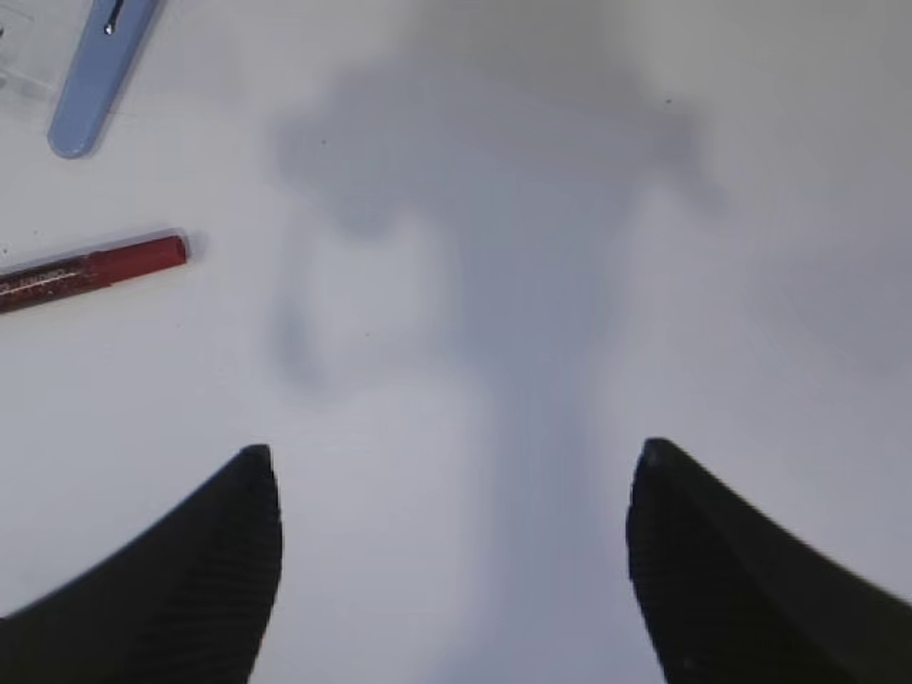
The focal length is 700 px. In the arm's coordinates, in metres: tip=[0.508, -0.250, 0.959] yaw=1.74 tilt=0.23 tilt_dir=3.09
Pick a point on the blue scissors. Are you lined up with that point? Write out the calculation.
Blue scissors: pixel (118, 22)
Spot straight below the gripper: (422, 295)
Offset right in the picture ≈ -0.110 m
Offset up in the picture ≈ 0.102 m
Picture right, in the arm's axes = (cos(yaw), sin(yaw)) = (cos(1.74), sin(1.74)) = (-0.168, 0.986)
Picture up, in the arm's axes = (-sin(yaw), cos(yaw)) = (-0.986, -0.168)
Move = offset right × picture right + offset up × picture up = -0.110 × (-0.168, 0.986) + 0.102 × (-0.986, -0.168) = (-0.082, -0.126) m
New position = tip + move = (0.508, -0.250) + (-0.082, -0.126) = (0.426, -0.376) m
Length of the move = √((-0.082)² + (-0.126)²) = 0.150 m
Lined up (within 0.02 m)? 0.150 ≥ 0.02, so no
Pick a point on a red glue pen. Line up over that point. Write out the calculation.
Red glue pen: pixel (83, 274)
Spot straight below the gripper: (422, 295)
Offset right in the picture ≈ -0.126 m
Offset up in the picture ≈ 0.010 m
Picture right, in the arm's axes = (cos(yaw), sin(yaw)) = (cos(1.74), sin(1.74)) = (-0.168, 0.986)
Picture up, in the arm's axes = (-sin(yaw), cos(yaw)) = (-0.986, -0.168)
Move = offset right × picture right + offset up × picture up = -0.126 × (-0.168, 0.986) + 0.010 × (-0.986, -0.168) = (0.011, -0.126) m
New position = tip + move = (0.508, -0.250) + (0.011, -0.126) = (0.519, -0.376) m
Length of the move = √(0.011² + (-0.126)²) = 0.126 m
Lined up before the move (within 0.02 m)? 0.126 ≥ 0.02, so no
